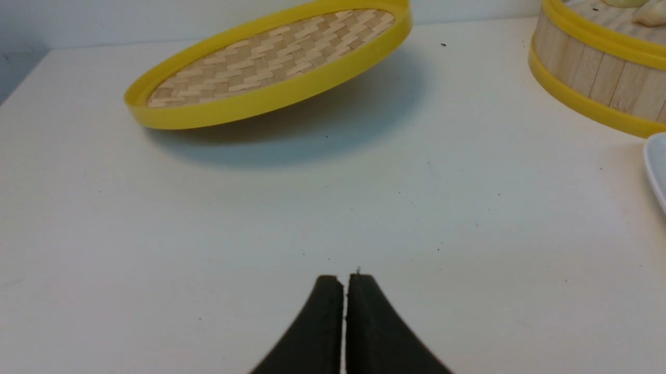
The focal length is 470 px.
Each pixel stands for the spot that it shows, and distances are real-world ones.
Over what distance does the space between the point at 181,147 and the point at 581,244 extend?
308 mm

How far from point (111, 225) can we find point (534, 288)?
10.99 inches

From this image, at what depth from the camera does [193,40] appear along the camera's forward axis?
56.6cm

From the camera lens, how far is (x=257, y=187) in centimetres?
35.2

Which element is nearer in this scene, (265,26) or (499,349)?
(499,349)

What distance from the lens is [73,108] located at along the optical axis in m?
0.45

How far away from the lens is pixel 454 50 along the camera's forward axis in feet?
1.66

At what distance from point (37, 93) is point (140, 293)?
314 mm

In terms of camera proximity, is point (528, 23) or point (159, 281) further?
point (528, 23)

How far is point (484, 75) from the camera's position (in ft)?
1.51

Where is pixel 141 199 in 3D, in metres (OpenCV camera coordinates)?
(-0.143, 0.005, 0.348)

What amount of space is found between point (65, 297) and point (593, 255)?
0.32 m

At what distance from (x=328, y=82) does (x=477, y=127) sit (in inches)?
5.68

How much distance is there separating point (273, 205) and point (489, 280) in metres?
0.15

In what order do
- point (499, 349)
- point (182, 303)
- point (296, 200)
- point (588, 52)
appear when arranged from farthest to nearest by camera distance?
point (588, 52) > point (296, 200) > point (182, 303) > point (499, 349)

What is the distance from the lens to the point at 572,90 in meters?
0.40

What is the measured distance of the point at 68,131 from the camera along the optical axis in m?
0.42

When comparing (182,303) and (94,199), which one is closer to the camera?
(182,303)

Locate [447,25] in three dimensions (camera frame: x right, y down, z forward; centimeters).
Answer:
(13.1, -19.6, 55.1)

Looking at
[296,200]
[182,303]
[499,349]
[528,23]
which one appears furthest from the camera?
[528,23]

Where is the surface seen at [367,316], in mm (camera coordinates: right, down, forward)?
(6, 24, 92)

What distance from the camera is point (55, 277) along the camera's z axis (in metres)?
0.30

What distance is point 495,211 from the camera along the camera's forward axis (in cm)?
32.2
